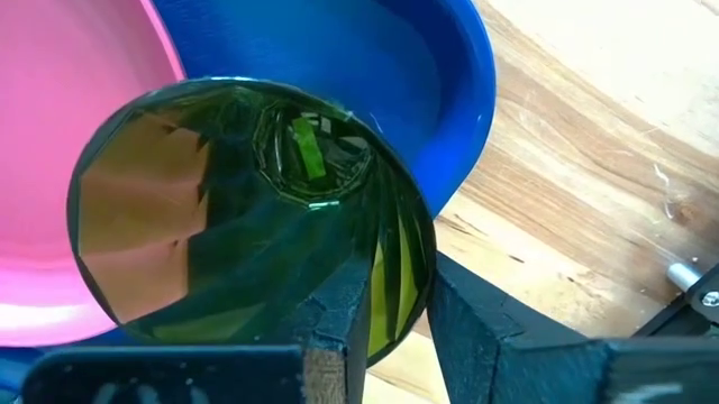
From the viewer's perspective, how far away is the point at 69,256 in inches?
9.02

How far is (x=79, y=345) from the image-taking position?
21.3 centimetres

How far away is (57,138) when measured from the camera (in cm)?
19.8

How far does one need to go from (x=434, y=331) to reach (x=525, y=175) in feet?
0.448

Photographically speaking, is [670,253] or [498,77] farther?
[670,253]

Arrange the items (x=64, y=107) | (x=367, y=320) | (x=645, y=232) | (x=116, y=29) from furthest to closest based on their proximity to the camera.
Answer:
(x=645, y=232) > (x=64, y=107) > (x=116, y=29) > (x=367, y=320)

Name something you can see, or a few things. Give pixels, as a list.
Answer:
- green cup (225, 202)

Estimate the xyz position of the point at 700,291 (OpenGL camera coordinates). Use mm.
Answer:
(187, -50, -203)

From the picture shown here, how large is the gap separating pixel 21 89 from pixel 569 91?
0.920 ft

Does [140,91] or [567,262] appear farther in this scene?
[567,262]

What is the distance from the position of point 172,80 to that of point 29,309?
18.5 centimetres

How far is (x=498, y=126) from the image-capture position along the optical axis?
191 mm

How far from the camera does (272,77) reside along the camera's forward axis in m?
0.186

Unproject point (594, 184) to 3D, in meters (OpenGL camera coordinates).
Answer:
(0.128, 0.010, -0.202)

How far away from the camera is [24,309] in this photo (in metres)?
0.226

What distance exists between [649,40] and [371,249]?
0.571 ft

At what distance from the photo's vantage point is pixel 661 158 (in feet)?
0.638

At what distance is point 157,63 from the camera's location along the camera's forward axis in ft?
0.551
